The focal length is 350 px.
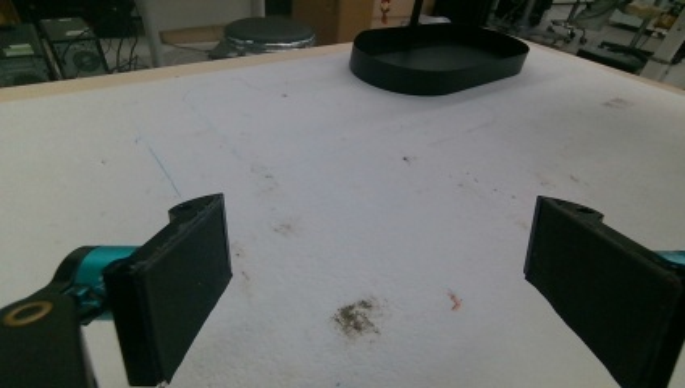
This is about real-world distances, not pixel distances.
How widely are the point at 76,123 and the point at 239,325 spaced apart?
0.240 metres

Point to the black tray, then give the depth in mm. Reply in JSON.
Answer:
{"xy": [440, 57], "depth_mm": 532}

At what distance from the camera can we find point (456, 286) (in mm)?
197

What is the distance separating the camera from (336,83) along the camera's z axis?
0.412 metres

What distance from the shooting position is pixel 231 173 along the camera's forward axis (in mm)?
255

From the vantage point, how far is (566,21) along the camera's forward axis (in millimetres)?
3382

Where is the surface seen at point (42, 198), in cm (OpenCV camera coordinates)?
(-18.3, 0.3, 21.3)

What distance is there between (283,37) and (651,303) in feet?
3.972

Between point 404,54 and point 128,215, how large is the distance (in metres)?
0.443

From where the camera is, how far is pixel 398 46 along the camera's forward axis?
52.5 cm

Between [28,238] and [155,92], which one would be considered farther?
[155,92]

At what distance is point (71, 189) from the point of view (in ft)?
0.727

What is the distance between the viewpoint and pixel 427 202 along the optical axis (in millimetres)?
253

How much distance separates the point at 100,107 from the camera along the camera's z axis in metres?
0.311

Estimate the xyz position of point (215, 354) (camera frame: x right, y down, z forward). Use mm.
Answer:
(-55, 72, 154)

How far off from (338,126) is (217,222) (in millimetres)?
254

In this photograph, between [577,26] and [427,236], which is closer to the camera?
[427,236]

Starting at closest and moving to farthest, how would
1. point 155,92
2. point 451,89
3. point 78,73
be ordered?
point 155,92 → point 451,89 → point 78,73
